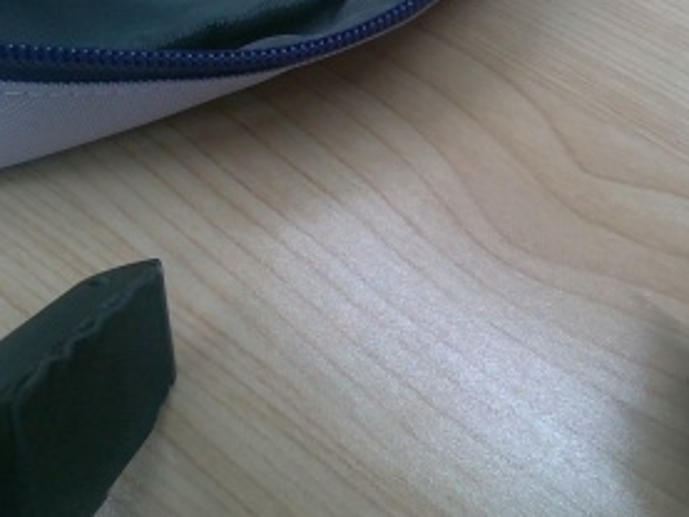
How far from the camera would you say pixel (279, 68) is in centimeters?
9.7
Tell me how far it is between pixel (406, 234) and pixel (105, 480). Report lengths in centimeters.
6.6
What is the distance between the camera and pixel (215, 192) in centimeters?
11.6
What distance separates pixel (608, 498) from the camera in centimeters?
8.5
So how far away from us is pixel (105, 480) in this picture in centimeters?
6.8
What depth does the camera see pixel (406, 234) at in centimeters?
10.8
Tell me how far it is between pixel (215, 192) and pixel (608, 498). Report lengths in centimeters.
9.3
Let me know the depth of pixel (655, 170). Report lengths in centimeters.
11.1
